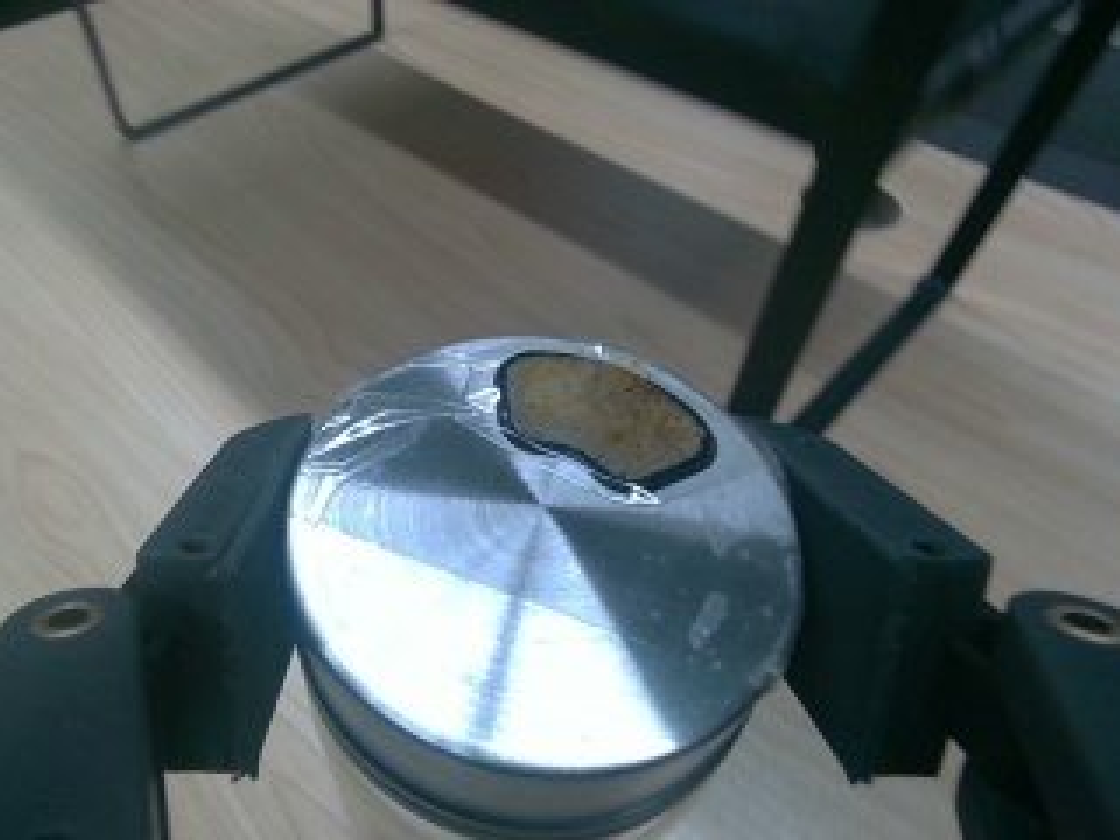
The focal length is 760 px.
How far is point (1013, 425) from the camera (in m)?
0.390
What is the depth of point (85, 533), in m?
0.359
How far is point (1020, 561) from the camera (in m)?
0.338
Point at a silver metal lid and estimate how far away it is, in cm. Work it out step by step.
Position in the image: (551, 603)
Edge pixels: (295, 588), (799, 588)
Size in pixels = 799 - 295 = 504 px
Real size ≈ 5.5 cm
Distance = focal length · real size / size in pixels = 760 · 5.5 / 504 = 8.3 cm
